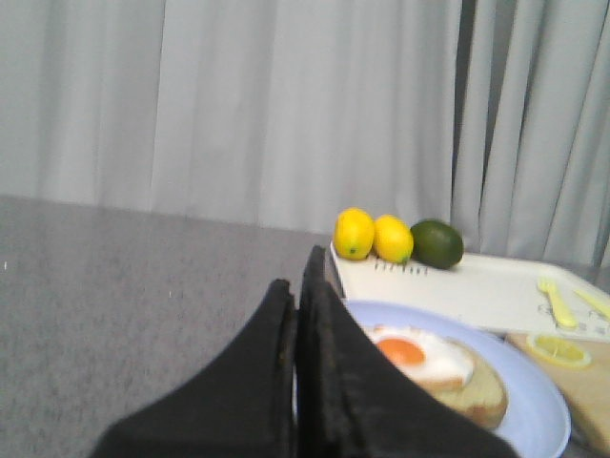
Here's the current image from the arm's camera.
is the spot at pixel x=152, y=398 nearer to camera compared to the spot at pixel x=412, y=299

Yes.

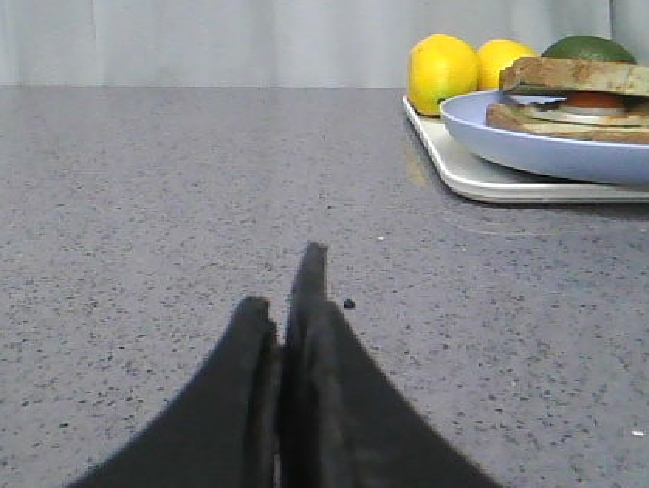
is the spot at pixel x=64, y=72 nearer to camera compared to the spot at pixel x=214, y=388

No.

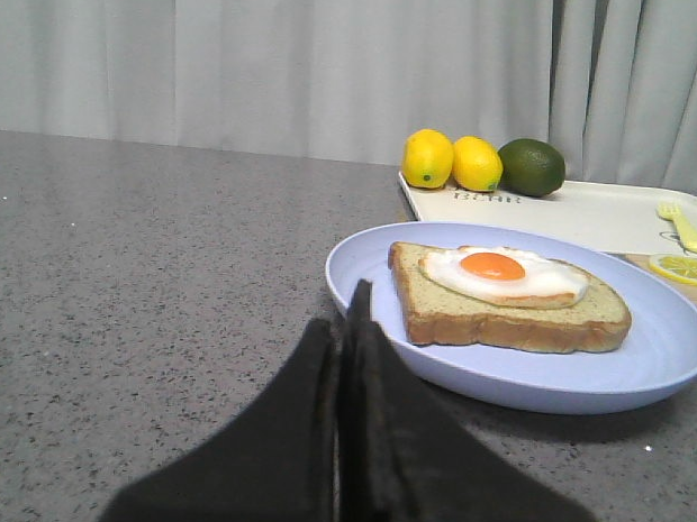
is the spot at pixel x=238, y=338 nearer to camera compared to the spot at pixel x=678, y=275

Yes.

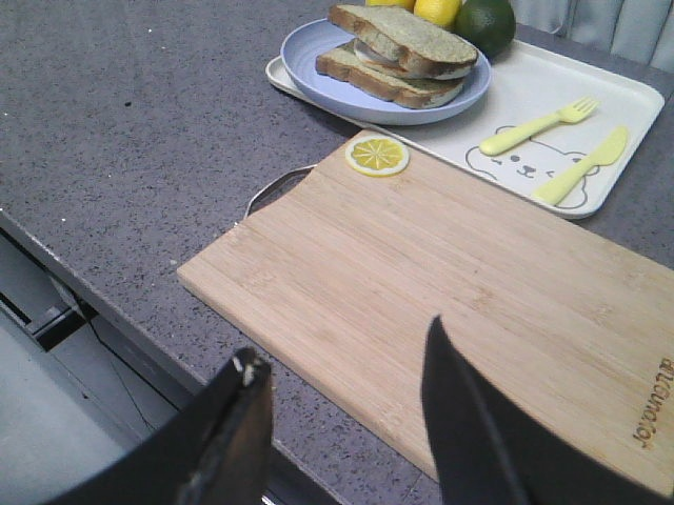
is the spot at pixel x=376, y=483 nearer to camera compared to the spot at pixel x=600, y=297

Yes.

